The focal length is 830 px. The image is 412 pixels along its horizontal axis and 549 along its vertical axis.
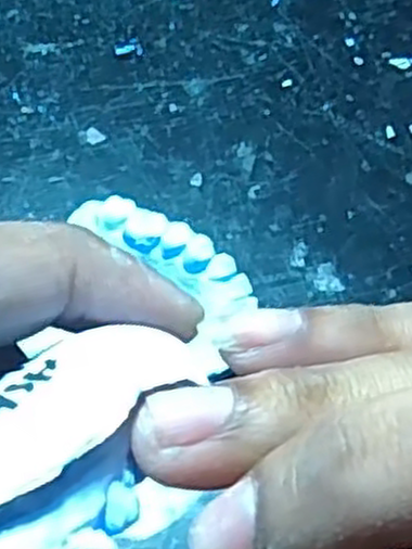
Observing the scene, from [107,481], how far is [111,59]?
0.20 metres

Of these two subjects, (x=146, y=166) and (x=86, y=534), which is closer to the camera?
(x=86, y=534)

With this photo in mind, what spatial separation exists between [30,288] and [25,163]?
0.16 m

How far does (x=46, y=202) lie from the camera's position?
0.25m

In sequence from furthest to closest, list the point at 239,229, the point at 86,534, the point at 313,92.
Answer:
1. the point at 313,92
2. the point at 239,229
3. the point at 86,534

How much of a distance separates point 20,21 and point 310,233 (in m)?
0.13

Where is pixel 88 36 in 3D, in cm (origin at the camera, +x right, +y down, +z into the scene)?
(-4.2, -8.5, 29.0)

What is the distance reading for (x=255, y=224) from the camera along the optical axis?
258 millimetres

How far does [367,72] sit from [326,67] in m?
0.01

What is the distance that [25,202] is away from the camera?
25.5 centimetres

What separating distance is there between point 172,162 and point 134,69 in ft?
0.14

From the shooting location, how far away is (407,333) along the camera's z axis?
12.9cm

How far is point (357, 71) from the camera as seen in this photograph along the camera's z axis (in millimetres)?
291

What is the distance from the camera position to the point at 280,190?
0.869 feet

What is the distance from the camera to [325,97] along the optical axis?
11.20 inches

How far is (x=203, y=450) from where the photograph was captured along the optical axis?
11.1 cm

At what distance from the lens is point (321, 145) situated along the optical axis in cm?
27.4

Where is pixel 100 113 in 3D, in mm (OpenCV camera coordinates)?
(-35, -54, 275)

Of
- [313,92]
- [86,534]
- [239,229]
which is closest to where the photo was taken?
[86,534]

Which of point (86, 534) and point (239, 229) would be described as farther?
point (239, 229)

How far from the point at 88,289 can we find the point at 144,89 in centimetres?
17.5

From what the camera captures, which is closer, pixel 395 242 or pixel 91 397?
pixel 91 397

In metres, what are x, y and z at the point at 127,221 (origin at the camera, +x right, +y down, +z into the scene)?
(-0.021, -0.014, 0.226)
